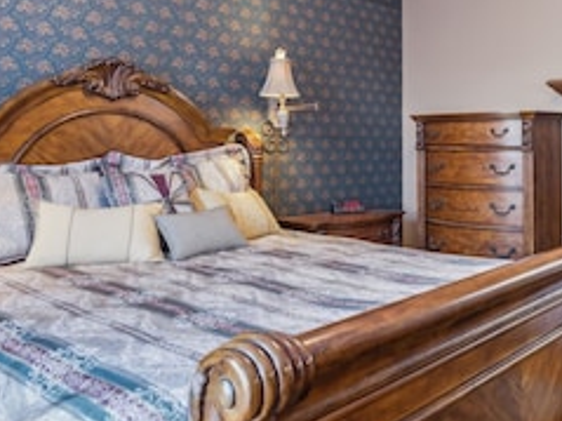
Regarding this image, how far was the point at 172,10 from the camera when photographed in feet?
12.2

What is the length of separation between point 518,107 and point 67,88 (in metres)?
2.76

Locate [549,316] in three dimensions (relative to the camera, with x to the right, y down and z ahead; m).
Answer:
(0.70, 0.28, 1.48)

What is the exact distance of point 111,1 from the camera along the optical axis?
3.50m

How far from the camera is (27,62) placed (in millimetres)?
3269

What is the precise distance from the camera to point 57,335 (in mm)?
1778

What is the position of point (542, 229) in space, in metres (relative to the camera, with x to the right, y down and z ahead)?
(1.68, 0.13, 3.64)

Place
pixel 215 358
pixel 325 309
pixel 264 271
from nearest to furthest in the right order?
pixel 215 358 → pixel 325 309 → pixel 264 271

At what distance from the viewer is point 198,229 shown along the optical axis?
2.88 metres

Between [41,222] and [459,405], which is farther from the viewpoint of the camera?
[41,222]

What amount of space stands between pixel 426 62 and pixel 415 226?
1.33 metres

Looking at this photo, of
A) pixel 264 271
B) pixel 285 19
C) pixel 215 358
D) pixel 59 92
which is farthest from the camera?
pixel 285 19

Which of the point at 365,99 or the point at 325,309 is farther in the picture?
the point at 365,99

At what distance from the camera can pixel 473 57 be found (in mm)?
4264

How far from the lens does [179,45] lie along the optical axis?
3764mm

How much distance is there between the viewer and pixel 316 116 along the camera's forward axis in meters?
4.40

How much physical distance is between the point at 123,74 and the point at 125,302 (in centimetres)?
172

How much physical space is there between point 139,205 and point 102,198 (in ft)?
0.63

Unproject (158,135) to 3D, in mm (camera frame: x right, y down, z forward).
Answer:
(-617, -432, 3589)

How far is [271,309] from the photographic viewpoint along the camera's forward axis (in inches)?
73.5

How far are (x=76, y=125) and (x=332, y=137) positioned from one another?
179cm

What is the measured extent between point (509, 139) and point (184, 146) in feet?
6.41

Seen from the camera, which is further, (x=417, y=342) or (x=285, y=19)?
(x=285, y=19)
